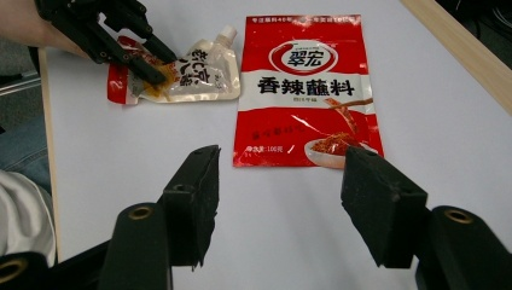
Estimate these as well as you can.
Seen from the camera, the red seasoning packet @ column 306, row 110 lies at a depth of 28.8 centimetres.
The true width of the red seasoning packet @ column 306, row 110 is 15.2 centimetres.
